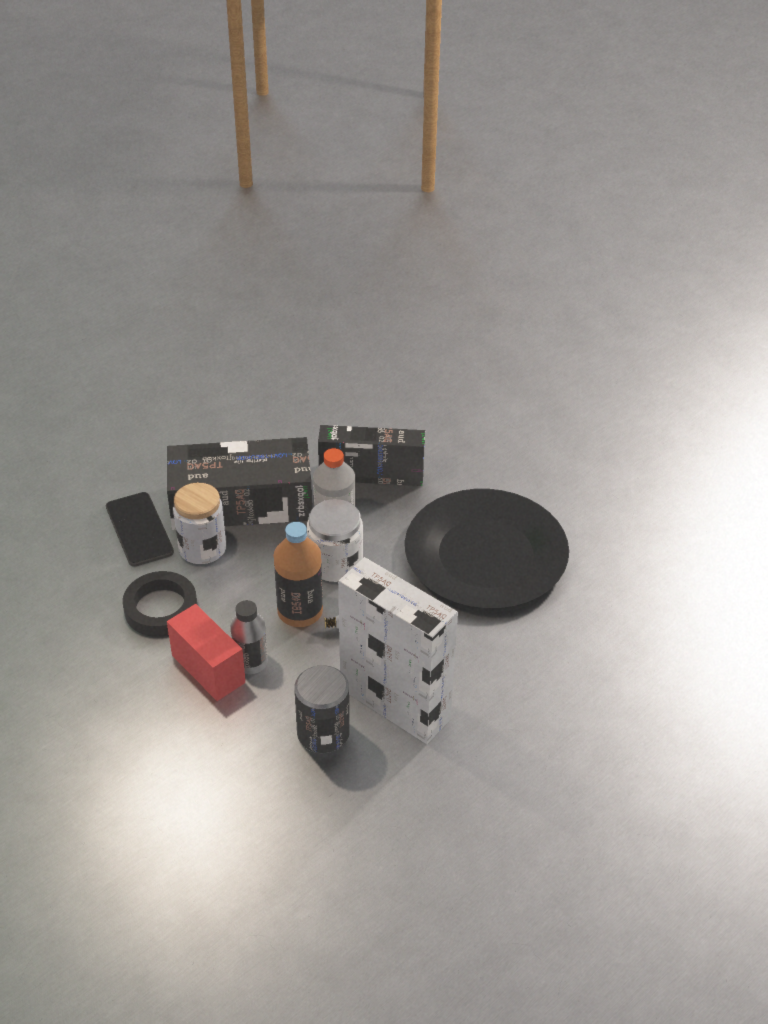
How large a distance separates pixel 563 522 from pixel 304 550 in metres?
0.477

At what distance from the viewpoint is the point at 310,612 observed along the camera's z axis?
2145 mm

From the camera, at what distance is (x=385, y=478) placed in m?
2.371

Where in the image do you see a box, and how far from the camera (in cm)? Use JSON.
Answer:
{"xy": [377, 453], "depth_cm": 233.2}

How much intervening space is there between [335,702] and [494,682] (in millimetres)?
278

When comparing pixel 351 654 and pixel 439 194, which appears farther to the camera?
pixel 439 194

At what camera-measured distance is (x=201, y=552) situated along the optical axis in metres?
2.224

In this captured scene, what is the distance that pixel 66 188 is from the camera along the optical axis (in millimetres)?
2995

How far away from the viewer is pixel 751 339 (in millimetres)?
2660

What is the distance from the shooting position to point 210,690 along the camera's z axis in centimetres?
206.3

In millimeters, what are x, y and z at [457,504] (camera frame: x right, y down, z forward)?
(119, -12, 2329)

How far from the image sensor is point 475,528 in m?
2.305

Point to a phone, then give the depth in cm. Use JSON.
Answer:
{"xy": [139, 529], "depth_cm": 229.1}

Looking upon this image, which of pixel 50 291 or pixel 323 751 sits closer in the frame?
pixel 323 751

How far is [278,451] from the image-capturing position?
230.5 centimetres

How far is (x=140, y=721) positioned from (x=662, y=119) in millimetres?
1920

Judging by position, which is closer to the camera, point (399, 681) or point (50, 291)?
point (399, 681)

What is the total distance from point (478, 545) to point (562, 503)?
0.569 feet

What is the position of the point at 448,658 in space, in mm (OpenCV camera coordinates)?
(86, 196, 1927)
